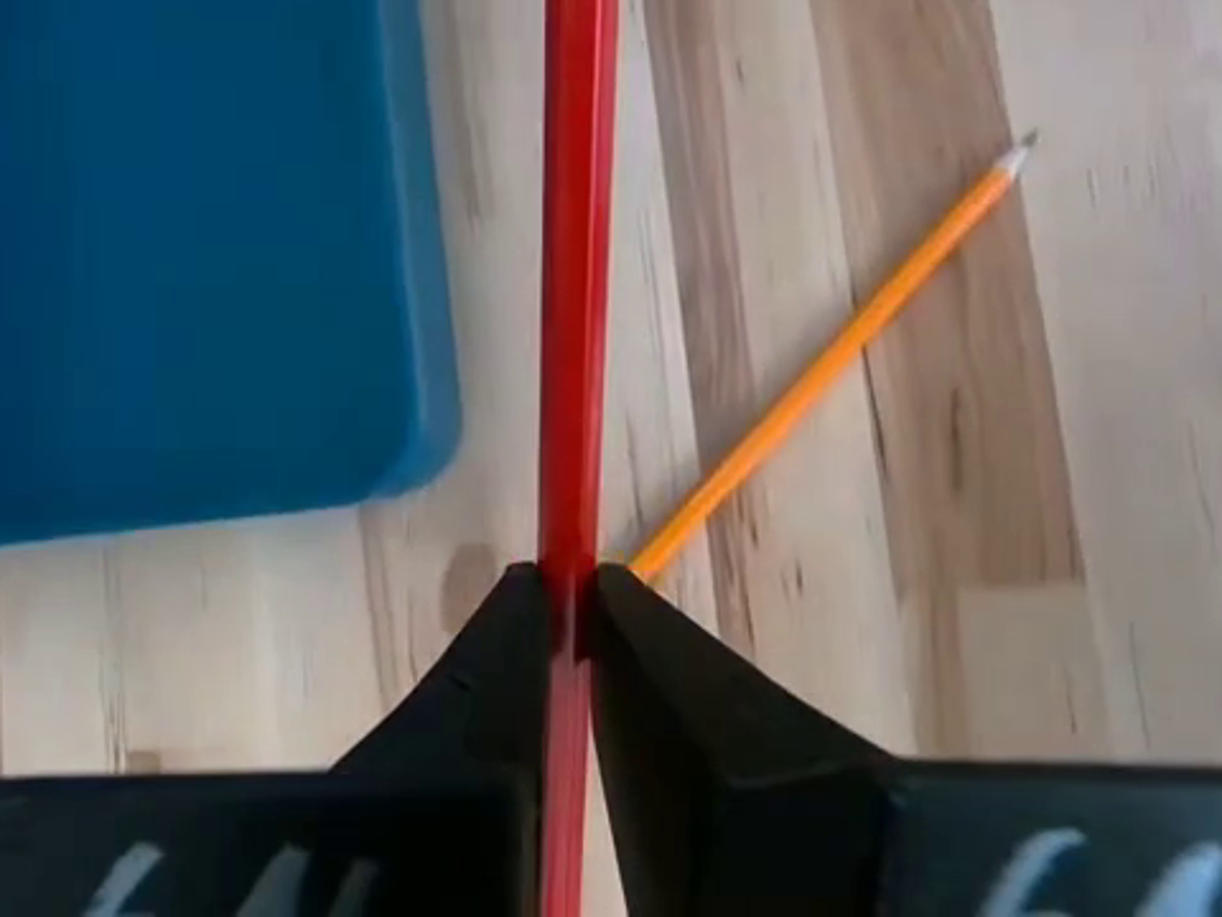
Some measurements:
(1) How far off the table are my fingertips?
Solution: 11.8 centimeters
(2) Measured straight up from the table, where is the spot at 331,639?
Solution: 0.0 centimeters
